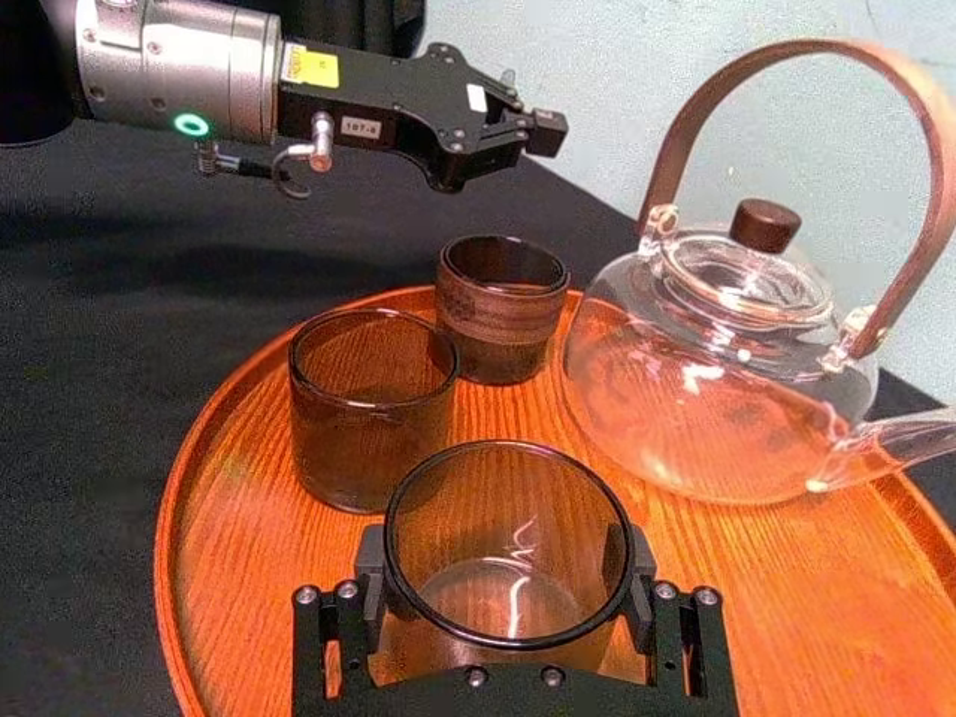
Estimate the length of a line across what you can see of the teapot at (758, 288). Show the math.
Real size ≈ 19.1 cm
Edge pixels: (758, 50), (758, 502)
Size in the image = 502 - 50 = 452 px
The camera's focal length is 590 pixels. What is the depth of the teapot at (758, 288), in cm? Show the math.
Depth = focal length · real size / size in the image = 590 · 19.1 / 452 = 24.9 cm
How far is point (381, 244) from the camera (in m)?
0.46
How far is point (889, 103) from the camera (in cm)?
39.2
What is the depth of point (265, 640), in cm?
19.4
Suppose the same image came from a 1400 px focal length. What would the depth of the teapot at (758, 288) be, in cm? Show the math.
Depth = focal length · real size / size in the image = 1400 · 19.1 / 452 = 59.2 cm
